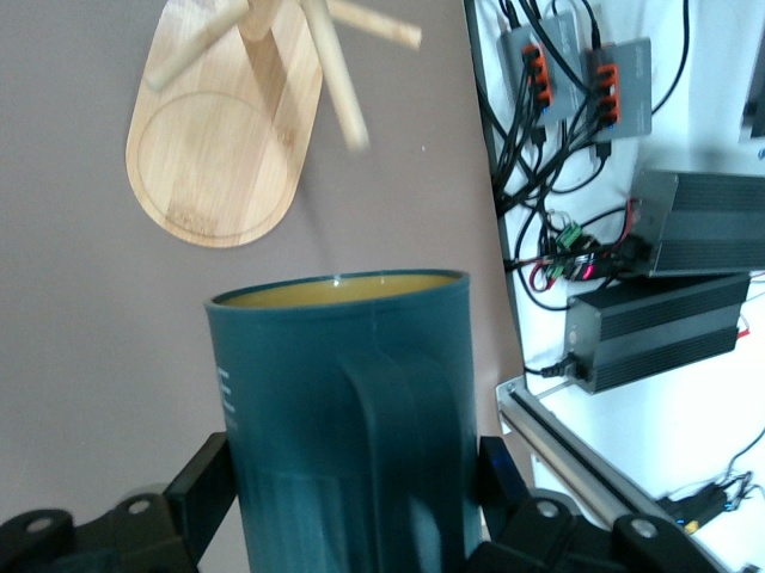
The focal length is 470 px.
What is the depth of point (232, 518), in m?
0.522
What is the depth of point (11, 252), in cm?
36.8
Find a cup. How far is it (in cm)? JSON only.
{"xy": [346, 406], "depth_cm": 10.0}
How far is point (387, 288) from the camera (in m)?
0.160
